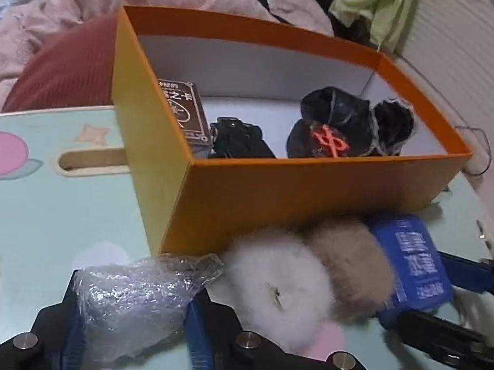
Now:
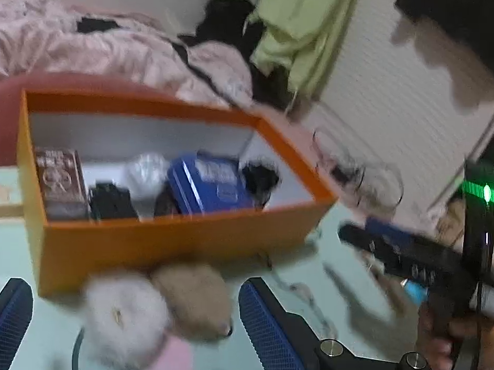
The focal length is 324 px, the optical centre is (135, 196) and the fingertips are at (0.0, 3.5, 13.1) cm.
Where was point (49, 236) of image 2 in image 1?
[193, 175]
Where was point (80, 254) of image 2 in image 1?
[231, 202]
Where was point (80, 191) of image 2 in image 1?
[202, 129]
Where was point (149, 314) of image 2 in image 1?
[311, 292]
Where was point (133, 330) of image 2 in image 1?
[294, 314]
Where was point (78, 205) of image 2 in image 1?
[201, 145]
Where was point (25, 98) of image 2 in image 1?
[127, 19]
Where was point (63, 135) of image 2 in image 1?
[172, 65]
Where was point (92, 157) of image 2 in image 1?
[206, 93]
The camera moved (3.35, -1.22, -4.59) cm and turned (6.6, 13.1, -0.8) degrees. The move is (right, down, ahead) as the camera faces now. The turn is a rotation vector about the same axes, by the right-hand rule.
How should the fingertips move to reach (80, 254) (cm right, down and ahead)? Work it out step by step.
Match in image 1: (231, 202)
Lens distortion: small
With the camera's turn undone = (231, 202) rotated by (-6.6, -13.1, 0.8) degrees = (154, 240)
Shift in x = 154 − 80 = 74 px
Pixels from centre = 154 − 135 = 19 px
Depth = (focal length × move right − pixels from centre × move ahead) / shift = (324 × 3.35 − 19 × (-4.59)) / 74 = (1085.4 − (-87.21)) / 74 = 1172.61 / 74 = 15.8 cm
Right of the camera = (x − centre x) × depth / focal length = (80 − 135) × 15.8 / 324 = -2.7 cm
Down from the camera = (y − centre y) × depth / focal length = (254 − 196) × 15.8 / 324 = 2.8 cm
From the fingertips = (right, down, depth) − fingertips = (-2.7, 2.8, 15.8) − (0.0, 3.5, 13.1) = (-2.7, -0.7, 2.7) cm
Between the fingers? no
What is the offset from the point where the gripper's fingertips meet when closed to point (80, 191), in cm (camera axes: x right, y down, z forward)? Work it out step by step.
Match in image 1: (202, 129)
Lens distortion: small
With the camera's turn undone = (202, 129) rotated by (-6.6, -13.1, 0.8) degrees = (127, 169)
Shift in x = 127 − 80 = 47 px
Pixels from centre = 127 − 135 = -8 px
Depth = (focal length × move right − pixels from centre × move ahead) / shift = (324 × 3.35 − (-8) × (-4.59)) / 47 = (1085.4 − 36.72) / 47 = 1048.68 / 47 = 22.3 cm
Right of the camera = (x − centre x) × depth / focal length = (80 − 135) × 22.3 / 324 = -3.8 cm
Down from the camera = (y − centre y) × depth / focal length = (191 − 196) × 22.3 / 324 = -0.3 cm
From the fingertips = (right, down, depth) − fingertips = (-3.8, -0.3, 22.3) − (0.0, 3.5, 13.1) = (-3.8, -3.8, 9.2) cm
Between the fingers? no
